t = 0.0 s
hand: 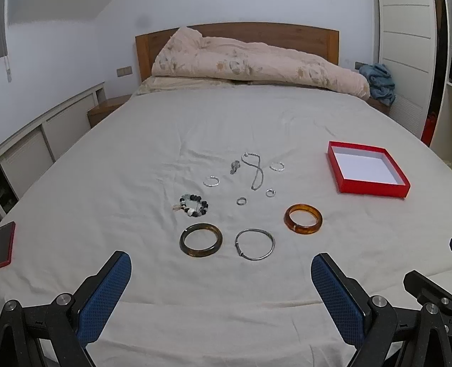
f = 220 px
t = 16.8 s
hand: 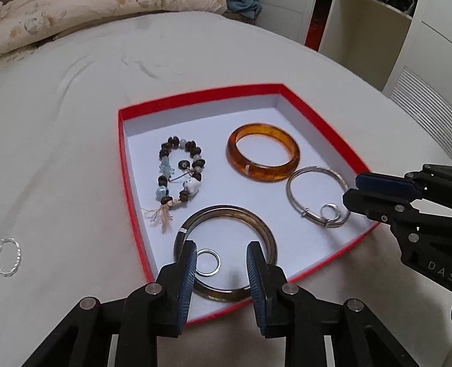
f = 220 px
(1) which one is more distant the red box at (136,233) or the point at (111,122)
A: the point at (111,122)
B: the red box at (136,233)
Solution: A
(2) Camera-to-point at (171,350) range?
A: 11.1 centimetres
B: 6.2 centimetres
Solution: A
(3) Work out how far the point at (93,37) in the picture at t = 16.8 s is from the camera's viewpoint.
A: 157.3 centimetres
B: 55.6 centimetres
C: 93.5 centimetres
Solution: B
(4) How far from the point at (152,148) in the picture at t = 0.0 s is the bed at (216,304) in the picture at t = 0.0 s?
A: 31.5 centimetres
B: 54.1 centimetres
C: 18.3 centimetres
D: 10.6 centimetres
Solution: B
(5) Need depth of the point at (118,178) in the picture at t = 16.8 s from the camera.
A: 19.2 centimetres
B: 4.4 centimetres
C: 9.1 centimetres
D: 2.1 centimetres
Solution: A
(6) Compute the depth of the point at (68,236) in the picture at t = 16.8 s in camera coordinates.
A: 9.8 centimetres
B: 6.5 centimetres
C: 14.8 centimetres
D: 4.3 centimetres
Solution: C
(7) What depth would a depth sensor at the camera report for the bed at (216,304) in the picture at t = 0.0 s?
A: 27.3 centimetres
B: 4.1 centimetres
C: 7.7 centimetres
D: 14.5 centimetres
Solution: A
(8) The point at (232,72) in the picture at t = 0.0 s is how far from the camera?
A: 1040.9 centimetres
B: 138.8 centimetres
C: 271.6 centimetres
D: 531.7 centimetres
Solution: B
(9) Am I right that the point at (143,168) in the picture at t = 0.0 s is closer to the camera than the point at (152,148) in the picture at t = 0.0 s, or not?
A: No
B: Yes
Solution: B
